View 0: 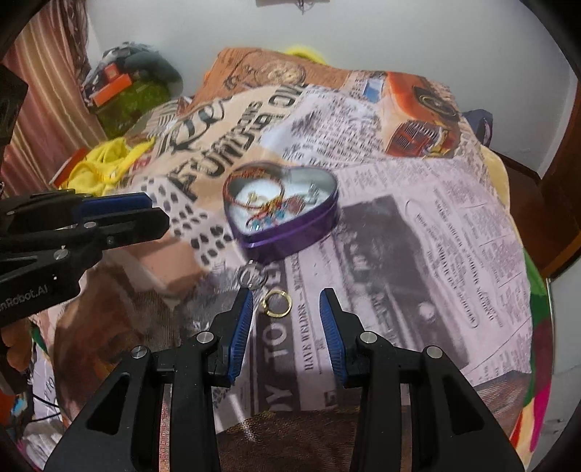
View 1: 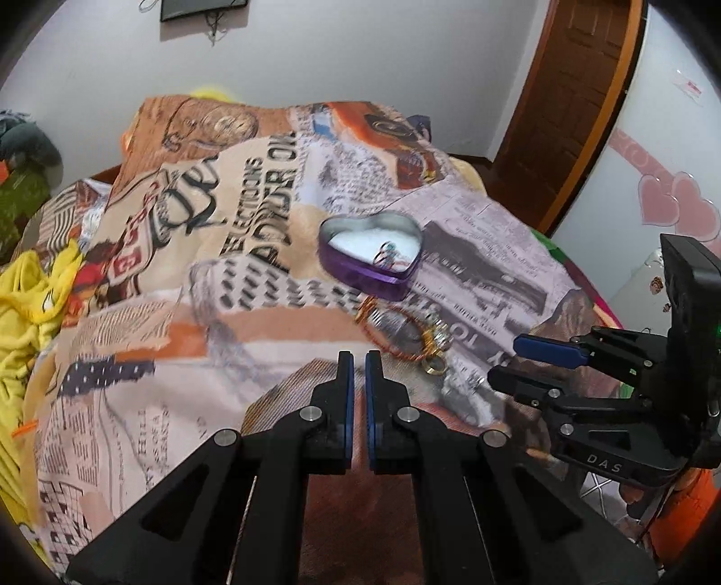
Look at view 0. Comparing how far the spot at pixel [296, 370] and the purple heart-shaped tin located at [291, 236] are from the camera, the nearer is the spot at pixel [296, 370].
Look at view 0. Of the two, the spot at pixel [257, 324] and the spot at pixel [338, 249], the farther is the spot at pixel [338, 249].
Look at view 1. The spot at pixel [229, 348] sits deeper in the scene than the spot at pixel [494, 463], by 9 cm.
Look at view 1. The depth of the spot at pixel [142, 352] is 12 cm.
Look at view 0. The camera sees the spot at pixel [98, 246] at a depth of 8 cm.
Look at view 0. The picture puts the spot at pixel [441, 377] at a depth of 5 cm.
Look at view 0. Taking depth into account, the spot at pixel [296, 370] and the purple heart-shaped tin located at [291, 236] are 9 cm apart.
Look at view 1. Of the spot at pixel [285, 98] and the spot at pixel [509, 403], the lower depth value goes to the spot at pixel [509, 403].
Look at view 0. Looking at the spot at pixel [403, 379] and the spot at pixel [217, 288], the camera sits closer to the spot at pixel [403, 379].
